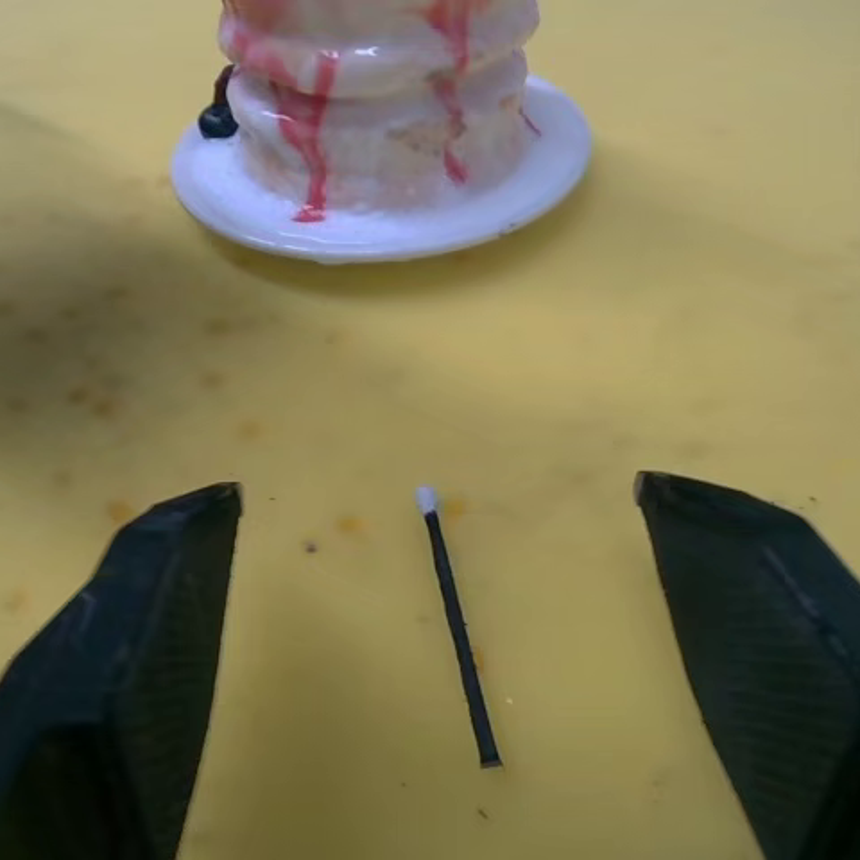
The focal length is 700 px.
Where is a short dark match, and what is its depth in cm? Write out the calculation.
Pixel: (459, 626)
Edges: (423, 485), (492, 767)
Size in pixels = √((492 − 423)² + (767 − 485)²) = 290 px
Physical size ≈ 5.0 cm
Distance = focal length × physical size / size in pixels = 700 × 5.0 / 290 = 12.1 cm
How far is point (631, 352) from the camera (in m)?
0.153
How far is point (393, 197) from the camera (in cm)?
17.0
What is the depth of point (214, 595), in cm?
9.4
